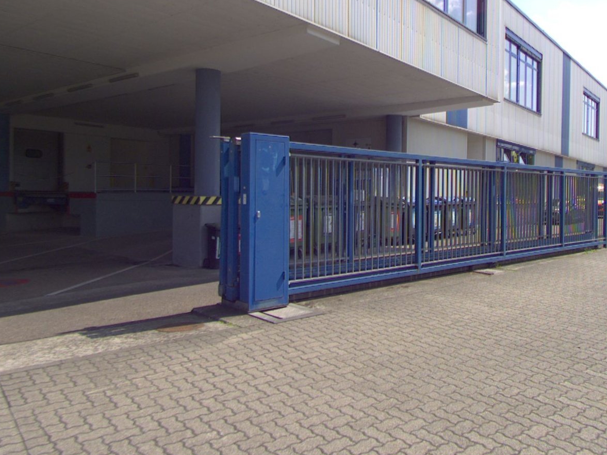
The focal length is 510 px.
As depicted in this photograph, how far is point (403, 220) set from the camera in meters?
8.05

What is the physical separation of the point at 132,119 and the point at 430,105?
503 inches

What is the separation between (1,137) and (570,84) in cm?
3186

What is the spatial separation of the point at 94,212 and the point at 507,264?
42.7 ft

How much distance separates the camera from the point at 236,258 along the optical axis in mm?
6385

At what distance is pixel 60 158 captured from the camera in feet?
76.1

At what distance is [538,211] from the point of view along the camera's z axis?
10935mm

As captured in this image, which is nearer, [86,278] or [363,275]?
[363,275]

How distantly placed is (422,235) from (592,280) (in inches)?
120

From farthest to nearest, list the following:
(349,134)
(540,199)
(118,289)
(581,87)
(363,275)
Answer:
(581,87) → (349,134) → (540,199) → (118,289) → (363,275)

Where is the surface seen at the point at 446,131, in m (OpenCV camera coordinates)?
(5.70, -3.66, 19.76)

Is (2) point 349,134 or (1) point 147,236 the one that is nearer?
(1) point 147,236

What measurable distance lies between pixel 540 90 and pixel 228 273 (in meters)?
27.2

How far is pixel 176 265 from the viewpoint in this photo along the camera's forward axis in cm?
1153

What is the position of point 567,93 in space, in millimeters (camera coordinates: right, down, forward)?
(17141, -8344, 31704)

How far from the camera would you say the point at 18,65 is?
1268 cm

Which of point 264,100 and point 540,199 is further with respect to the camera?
point 264,100

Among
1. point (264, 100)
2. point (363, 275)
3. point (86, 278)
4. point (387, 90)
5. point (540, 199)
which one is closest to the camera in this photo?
point (363, 275)

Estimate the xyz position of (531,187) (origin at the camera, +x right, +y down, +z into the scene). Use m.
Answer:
(5.00, -0.83, 10.83)

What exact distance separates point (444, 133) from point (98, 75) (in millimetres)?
12396

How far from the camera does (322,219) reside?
22.9 feet

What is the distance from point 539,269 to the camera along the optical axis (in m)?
9.49

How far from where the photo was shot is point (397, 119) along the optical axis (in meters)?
17.2
